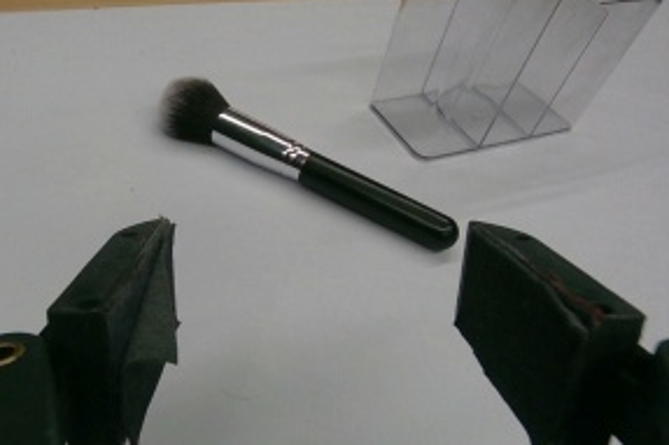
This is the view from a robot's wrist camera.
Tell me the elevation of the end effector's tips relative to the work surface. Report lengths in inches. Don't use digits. three inches
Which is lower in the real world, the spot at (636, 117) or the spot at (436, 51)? the spot at (636, 117)
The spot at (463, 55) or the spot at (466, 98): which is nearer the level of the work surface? the spot at (466, 98)
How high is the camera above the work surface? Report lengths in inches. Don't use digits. seven inches
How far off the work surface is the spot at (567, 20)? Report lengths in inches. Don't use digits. three inches
